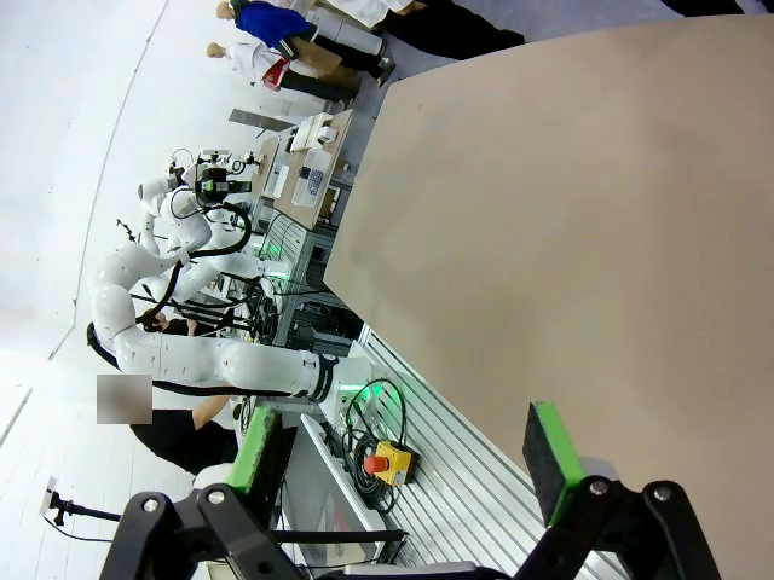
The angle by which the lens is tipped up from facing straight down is 62 deg.
